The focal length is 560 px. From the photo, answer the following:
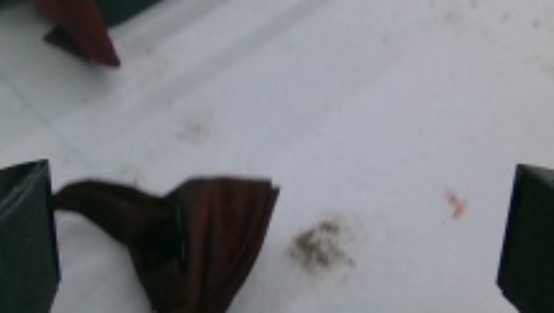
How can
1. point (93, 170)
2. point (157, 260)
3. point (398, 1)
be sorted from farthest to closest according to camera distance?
point (398, 1)
point (93, 170)
point (157, 260)

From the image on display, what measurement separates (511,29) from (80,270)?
226mm

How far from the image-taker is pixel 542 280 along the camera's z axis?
0.092 meters

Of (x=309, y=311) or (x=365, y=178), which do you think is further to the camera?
(x=365, y=178)

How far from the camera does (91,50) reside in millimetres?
233

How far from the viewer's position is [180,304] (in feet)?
0.578

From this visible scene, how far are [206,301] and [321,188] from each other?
6.5cm

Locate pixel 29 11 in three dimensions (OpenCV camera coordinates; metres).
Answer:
(-0.128, -0.075, 0.275)

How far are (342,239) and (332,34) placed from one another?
11.2 cm

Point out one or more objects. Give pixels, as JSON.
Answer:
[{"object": "dark maroon bow tie", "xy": [201, 270]}]

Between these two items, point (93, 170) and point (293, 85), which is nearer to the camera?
point (93, 170)

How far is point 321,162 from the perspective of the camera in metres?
0.224

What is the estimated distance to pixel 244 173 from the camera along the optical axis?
0.219 meters

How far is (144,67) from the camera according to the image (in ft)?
0.829

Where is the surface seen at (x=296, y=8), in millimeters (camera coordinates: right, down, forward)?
(9, -74, 283)

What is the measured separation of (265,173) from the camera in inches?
8.66

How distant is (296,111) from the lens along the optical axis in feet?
0.788

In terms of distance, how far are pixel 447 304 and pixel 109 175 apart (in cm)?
13.2
